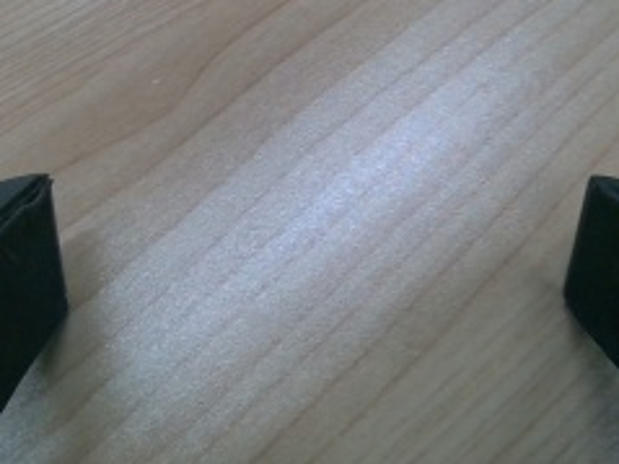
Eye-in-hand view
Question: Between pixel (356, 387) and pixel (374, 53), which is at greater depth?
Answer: Pixel (374, 53)

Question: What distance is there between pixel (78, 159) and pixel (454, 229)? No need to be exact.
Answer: Roughly 3 inches

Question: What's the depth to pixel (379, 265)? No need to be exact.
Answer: Roughly 4 inches

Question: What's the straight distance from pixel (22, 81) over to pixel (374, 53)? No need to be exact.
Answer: Roughly 3 inches

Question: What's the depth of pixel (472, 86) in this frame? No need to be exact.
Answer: Roughly 5 inches

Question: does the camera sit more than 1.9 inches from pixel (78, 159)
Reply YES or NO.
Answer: YES

